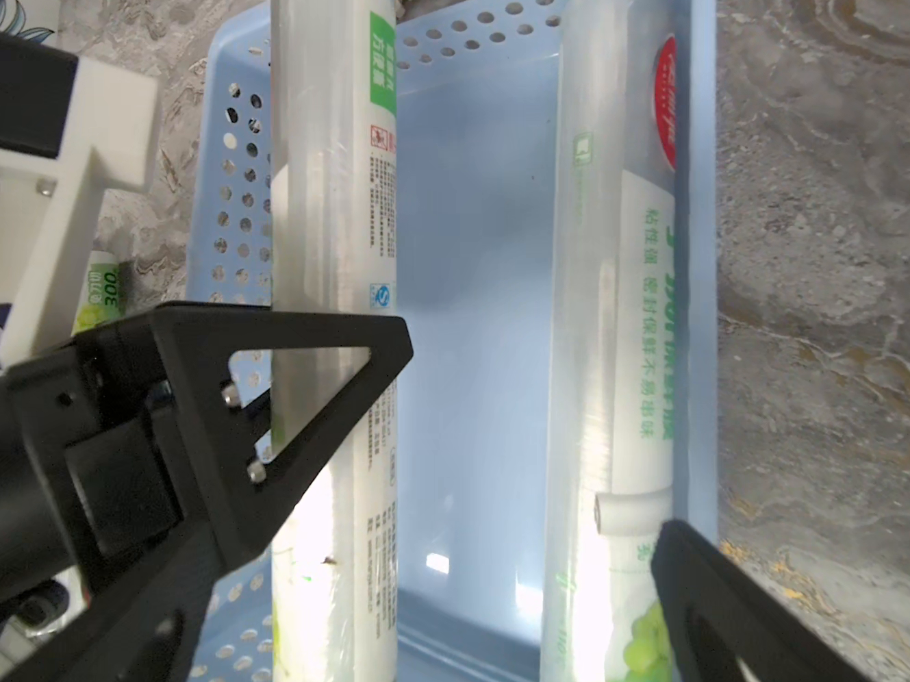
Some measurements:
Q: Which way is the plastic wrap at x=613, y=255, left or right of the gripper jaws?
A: From what I can see, right.
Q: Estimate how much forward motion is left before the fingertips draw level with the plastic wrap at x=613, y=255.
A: About 0.101 meters, forward only.
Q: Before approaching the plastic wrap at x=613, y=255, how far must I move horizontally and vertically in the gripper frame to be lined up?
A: Move 0.064 meters right and 0.020 meters up.
